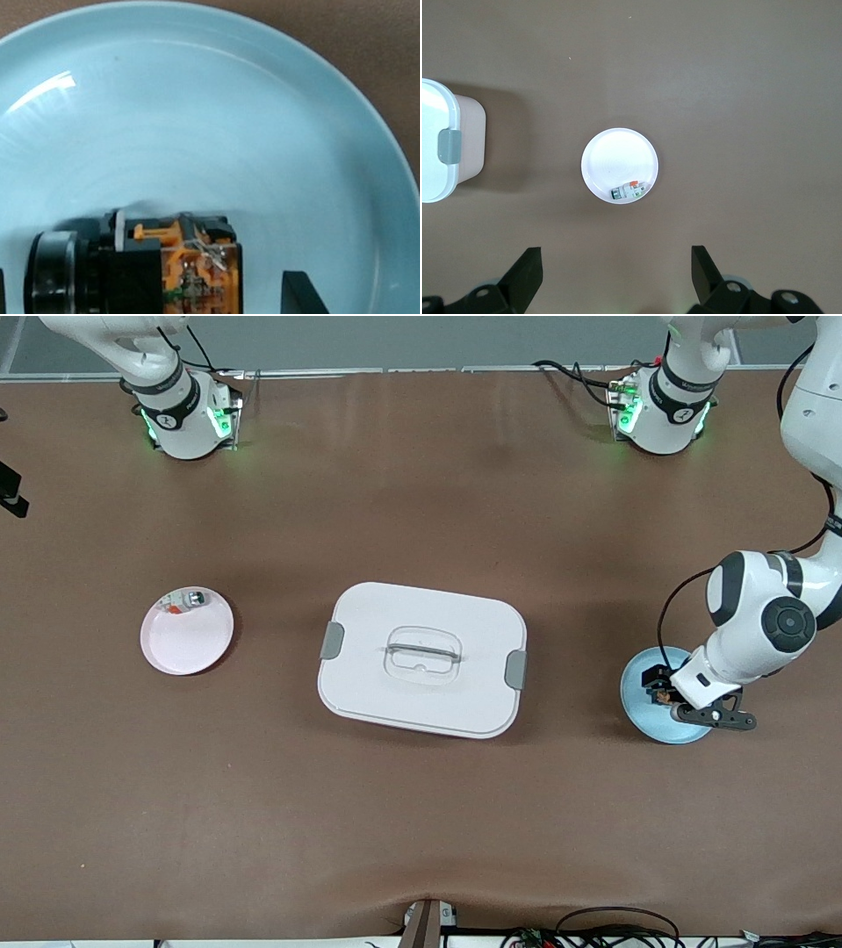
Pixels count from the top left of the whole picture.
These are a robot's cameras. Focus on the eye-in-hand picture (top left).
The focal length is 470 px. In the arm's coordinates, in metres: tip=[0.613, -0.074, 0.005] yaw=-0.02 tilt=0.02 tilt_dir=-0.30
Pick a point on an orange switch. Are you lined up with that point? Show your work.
Orange switch: at (145, 289)
Spot straight below the gripper: (143, 296)
Gap right in the picture ≈ 0.002 m
Gap up in the picture ≈ 0.012 m
Picture right, in the arm's axes = (cos(yaw), sin(yaw)) = (cos(-0.02), sin(-0.02)) = (1.000, -0.020)
Picture up, in the arm's axes = (-sin(yaw), cos(yaw)) = (0.020, 1.000)
Move = gap right * picture right + gap up * picture up = 0.002 * (1.000, -0.020) + 0.012 * (0.020, 1.000) = (0.002, 0.012) m
Target = tip + move = (0.613, -0.074) + (0.002, 0.012) = (0.615, -0.062) m
Length of the move = sqrt(0.002^2 + 0.012^2) = 0.012 m
Lined up (within 0.02 m)? 0.012 < 0.02, so yes
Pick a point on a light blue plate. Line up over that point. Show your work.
Light blue plate: at (145, 31)
Spot straight below the gripper: (143, 296)
Gap right in the picture ≈ 0.003 m
Gap up in the picture ≈ 0.091 m
Picture right, in the arm's axes = (cos(yaw), sin(yaw)) = (cos(-0.02), sin(-0.02)) = (1.000, -0.020)
Picture up, in the arm's axes = (-sin(yaw), cos(yaw)) = (0.020, 1.000)
Move = gap right * picture right + gap up * picture up = 0.003 * (1.000, -0.020) + 0.091 * (0.020, 1.000) = (0.005, 0.091) m
Target = tip + move = (0.613, -0.074) + (0.005, 0.091) = (0.618, 0.017) m
Length of the move = sqrt(0.005^2 + 0.091^2) = 0.091 m
Lined up to begin with (within 0.02 m)? 0.091 >= 0.02, so no
